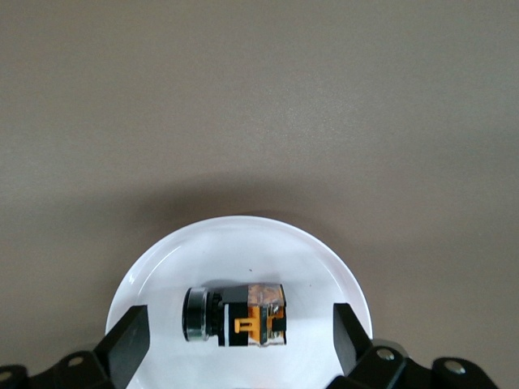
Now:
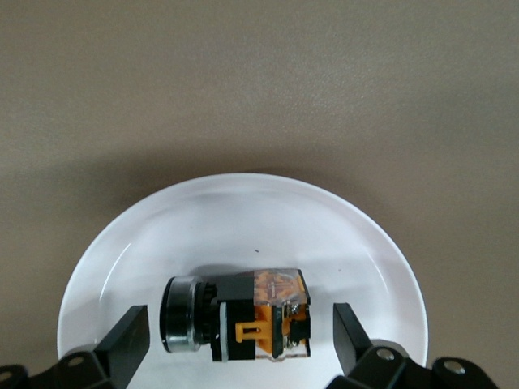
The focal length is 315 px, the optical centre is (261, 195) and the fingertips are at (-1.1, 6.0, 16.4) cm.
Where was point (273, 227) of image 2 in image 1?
[263, 253]
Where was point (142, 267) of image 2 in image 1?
[167, 280]
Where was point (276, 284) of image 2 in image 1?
[264, 293]
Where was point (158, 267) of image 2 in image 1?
[180, 280]
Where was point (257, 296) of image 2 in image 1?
[250, 301]
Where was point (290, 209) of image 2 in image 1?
[276, 241]
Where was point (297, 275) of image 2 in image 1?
[279, 287]
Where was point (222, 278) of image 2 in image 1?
[225, 289]
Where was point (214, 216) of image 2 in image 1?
[221, 245]
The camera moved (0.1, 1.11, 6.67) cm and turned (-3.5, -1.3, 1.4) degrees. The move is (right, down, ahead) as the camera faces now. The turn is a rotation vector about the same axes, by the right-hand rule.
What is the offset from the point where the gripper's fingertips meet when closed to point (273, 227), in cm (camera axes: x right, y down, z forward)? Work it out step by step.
In image 1: (263, 253)
Lens distortion: small
With the camera's turn undone = (263, 253) rotated by (3.5, 1.3, -1.4) degrees = (271, 233)
Disparity in y = 233 − 227 = 6 px, too small to triangulate
Depth by eye ≈ 16.1 cm
Right of the camera = (x − centre x) × depth ÷ focal length = (273 − 261) × 16.1 ÷ 315 = 0.6 cm
Down from the camera = (y − centre y) × depth ÷ focal length = (227 − 195) × 16.1 ÷ 315 = 1.6 cm
From the fingertips = (right, down, depth) − fingertips = (0.6, 1.6, 16.1) − (-1.1, 6.0, 16.4) = (1.7, -4.4, -0.3) cm
Would closing now pinch that exact spot? no
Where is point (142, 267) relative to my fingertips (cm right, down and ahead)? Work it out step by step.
In image 1: (167, 280)
Lens distortion: small
With the camera's turn undone = (167, 280) rotated by (3.5, 1.3, -1.4) degrees = (178, 261)
Disparity in x = 178 − 142 = 36 px
Pixels from centre = 178 − 261 = -83 px
Depth = (focal length × move right − pixels from centre × move ahead) ÷ disparity = (315 × 0.1 − (-83) × 6.67) ÷ 36 = (31.5 − (-553.61)) ÷ 36 = 585.11 ÷ 36 = 16.3 cm
Right of the camera = (x − centre x) × depth ÷ focal length = (142 − 261) × 16.3 ÷ 315 = -6.2 cm
Down from the camera = (y − centre y) × depth ÷ focal length = (267 − 195) × 16.3 ÷ 315 = 3.7 cm
From the fingertips = (right, down, depth) − fingertips = (-6.2, 3.7, 16.3) − (-1.1, 6.0, 16.4) = (-5.1, -2.3, -0.1) cm
Would closing now pinch that exact spot? no
